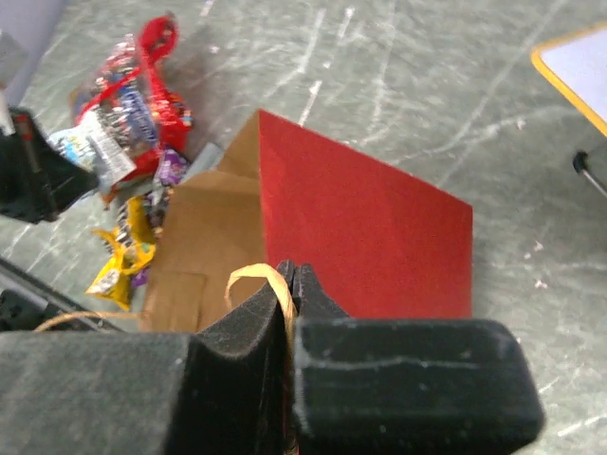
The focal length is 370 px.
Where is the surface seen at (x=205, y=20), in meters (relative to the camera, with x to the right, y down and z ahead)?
(-0.163, -0.317, 0.574)

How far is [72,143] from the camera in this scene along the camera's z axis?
1.395 feet

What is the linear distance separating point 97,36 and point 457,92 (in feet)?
1.928

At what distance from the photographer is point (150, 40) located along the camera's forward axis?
478mm

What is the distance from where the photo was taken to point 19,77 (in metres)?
0.644

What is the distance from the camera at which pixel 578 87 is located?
1.005 feet

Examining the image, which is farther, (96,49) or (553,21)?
(96,49)

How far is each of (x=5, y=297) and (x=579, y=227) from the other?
0.793 meters

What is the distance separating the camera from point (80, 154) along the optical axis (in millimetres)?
423

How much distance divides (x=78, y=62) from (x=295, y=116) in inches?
16.11

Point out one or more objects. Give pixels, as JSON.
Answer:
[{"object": "loop handle", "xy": [254, 272]}]

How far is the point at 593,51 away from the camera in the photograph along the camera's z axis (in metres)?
0.343

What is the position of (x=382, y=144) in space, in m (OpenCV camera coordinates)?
(0.092, -0.103, 0.476)

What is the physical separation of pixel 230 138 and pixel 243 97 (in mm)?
64

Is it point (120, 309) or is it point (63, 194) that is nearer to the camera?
point (63, 194)

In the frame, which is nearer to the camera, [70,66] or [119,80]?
[119,80]

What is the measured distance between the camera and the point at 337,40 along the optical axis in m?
0.515

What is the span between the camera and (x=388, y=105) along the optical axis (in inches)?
19.01
